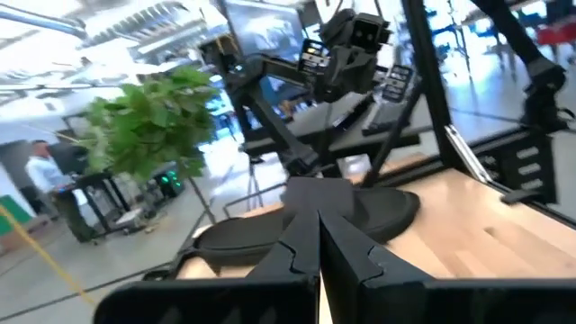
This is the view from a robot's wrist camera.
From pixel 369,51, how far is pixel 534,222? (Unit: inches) About 15.0 inches apart.
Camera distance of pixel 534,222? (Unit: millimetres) Roughly 461 millimetres from the viewpoint.
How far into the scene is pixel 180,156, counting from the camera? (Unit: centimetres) The depth is 49.1 centimetres.
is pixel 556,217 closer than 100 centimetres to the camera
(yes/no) yes
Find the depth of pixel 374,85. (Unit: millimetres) Maybe 469 millimetres.
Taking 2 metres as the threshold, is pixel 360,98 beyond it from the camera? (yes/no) no
